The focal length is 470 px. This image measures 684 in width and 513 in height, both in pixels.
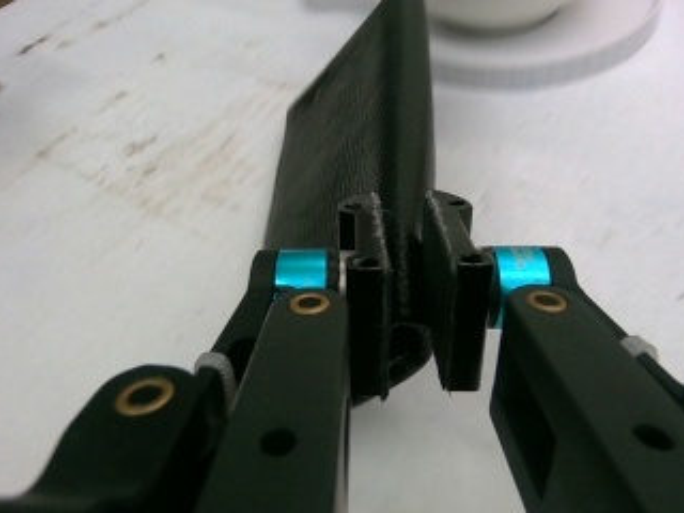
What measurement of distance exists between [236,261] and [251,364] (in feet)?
0.530

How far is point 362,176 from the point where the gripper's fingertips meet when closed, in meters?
0.051

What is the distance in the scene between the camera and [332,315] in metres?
0.074

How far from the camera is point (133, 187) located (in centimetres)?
27.3

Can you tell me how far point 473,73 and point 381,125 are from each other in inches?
5.15

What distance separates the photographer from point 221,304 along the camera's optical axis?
207 millimetres

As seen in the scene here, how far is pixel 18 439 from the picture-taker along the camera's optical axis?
188mm

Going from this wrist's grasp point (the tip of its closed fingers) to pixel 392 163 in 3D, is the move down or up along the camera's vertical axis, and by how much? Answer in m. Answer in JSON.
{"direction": "up", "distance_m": 0.035}

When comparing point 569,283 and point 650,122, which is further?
point 650,122

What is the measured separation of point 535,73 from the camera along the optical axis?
24.6cm

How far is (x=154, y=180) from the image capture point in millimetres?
273

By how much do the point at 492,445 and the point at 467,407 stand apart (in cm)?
1.5

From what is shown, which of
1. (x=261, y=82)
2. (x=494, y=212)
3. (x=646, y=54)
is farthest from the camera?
(x=261, y=82)

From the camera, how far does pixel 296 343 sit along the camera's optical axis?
0.067 metres

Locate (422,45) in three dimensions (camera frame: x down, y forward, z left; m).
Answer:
(-0.083, 0.181, -0.032)

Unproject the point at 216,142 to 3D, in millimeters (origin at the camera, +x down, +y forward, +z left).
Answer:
(-69, 283, 75)

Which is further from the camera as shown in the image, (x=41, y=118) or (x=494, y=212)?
(x=41, y=118)

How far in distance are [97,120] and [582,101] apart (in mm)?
311

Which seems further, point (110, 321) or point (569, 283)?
point (110, 321)

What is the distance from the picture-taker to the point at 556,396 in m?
0.059

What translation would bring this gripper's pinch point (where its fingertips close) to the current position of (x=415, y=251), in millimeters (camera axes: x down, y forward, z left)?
(-8, 6, -5)

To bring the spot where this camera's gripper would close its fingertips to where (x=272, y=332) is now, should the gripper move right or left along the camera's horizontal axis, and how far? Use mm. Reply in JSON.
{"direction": "left", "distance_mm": 24}

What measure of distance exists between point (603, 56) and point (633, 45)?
22mm

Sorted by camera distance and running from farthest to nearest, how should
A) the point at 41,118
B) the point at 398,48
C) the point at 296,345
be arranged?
1. the point at 41,118
2. the point at 398,48
3. the point at 296,345

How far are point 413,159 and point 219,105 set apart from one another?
203mm

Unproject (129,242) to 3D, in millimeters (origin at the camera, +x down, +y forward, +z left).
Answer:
(-7, 245, 110)

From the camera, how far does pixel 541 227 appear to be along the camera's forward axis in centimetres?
19.4
